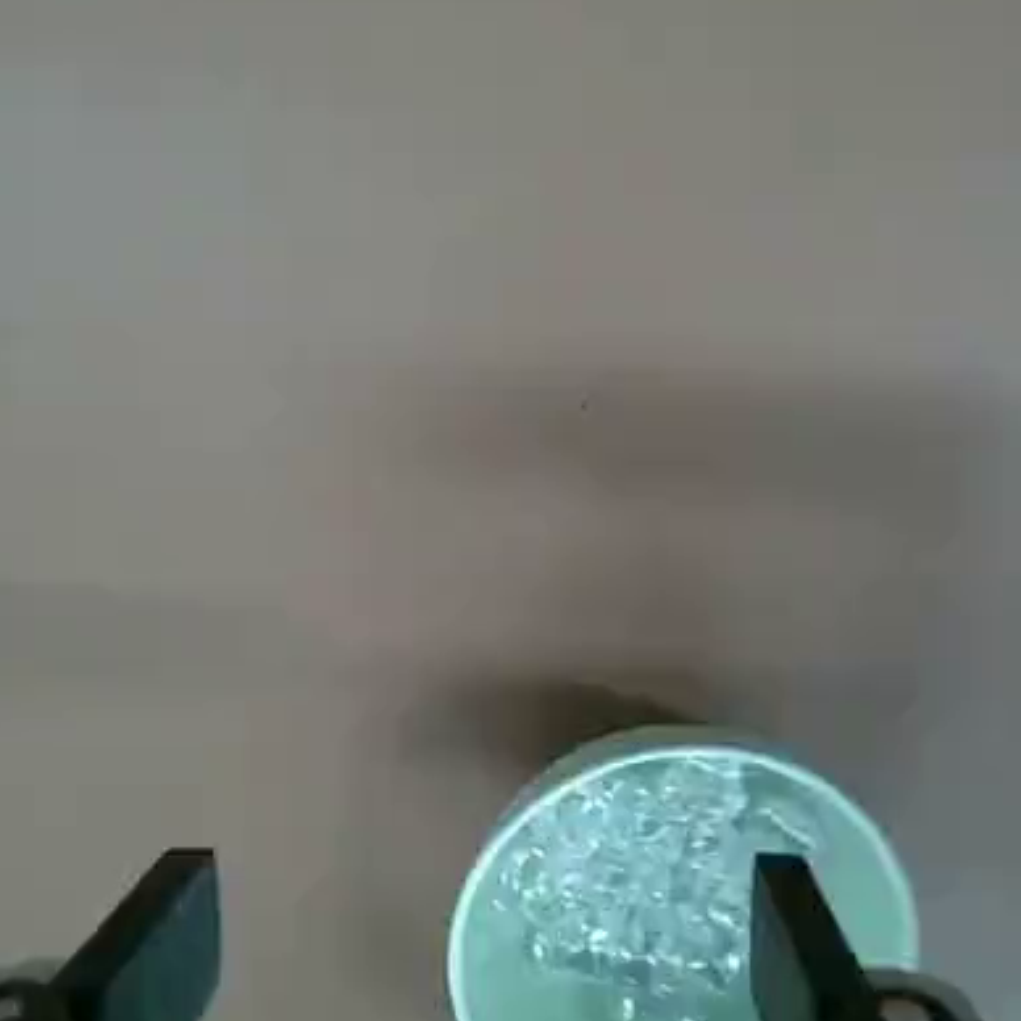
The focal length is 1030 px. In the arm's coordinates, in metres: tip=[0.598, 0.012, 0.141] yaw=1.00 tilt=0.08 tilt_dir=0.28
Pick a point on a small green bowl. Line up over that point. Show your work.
Small green bowl: pixel (674, 959)
Going straight down, the gripper lands at: (495, 634)
Offset right in the image ≈ 0.050 m
Offset up in the image ≈ -0.088 m
Image right, in the arm's axes = (cos(yaw), sin(yaw)) = (cos(1.00), sin(1.00)) = (0.540, 0.841)
Image up, in the arm's axes = (-sin(yaw), cos(yaw)) = (-0.841, 0.540)
Move = offset right * image right + offset up * image up = 0.050 * (0.540, 0.841) + (-0.088) * (-0.841, 0.540) = (0.101, -0.005) m
New position = tip + move = (0.598, 0.012) + (0.101, -0.005) = (0.699, 0.007) m
Distance to move = sqrt(0.101^2 + (-0.005)^2) = 0.101 m
Lined up before the move (within 0.02 m)? 0.101 >= 0.02, so no
